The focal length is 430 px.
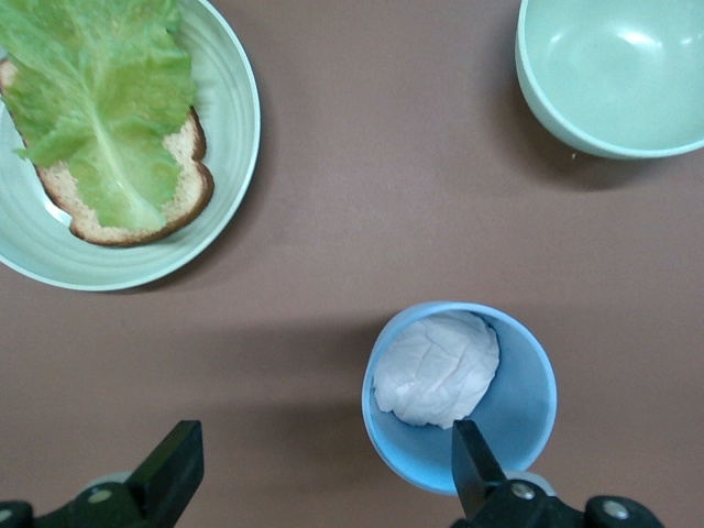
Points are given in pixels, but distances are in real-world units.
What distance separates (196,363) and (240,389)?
34 mm

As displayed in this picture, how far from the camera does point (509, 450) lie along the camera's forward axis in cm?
18.7

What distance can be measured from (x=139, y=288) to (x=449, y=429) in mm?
214

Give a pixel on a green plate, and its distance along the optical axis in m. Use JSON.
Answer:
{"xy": [237, 132], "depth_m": 0.268}

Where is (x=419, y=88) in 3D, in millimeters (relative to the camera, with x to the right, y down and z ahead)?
(42, -117, 276)

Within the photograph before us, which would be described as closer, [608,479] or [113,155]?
[113,155]

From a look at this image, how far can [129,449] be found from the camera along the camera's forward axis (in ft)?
0.921

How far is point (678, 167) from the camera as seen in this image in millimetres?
272

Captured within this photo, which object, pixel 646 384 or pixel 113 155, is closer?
pixel 113 155

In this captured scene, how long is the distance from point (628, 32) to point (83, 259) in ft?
1.207

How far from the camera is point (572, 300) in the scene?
0.900 ft

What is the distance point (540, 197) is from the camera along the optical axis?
10.80 inches

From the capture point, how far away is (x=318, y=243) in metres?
0.278

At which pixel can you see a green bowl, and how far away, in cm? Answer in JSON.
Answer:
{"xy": [615, 78], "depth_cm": 26.3}

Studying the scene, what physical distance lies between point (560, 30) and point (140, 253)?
295mm

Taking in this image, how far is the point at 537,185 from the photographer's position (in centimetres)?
27.4

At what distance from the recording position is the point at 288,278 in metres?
0.278

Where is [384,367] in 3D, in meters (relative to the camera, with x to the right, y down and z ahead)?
(0.015, 0.053, 0.227)

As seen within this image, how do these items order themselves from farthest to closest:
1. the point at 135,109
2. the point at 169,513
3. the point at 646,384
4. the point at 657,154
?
the point at 646,384, the point at 135,109, the point at 657,154, the point at 169,513

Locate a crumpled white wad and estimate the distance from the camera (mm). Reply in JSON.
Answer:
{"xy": [437, 366], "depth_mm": 230}
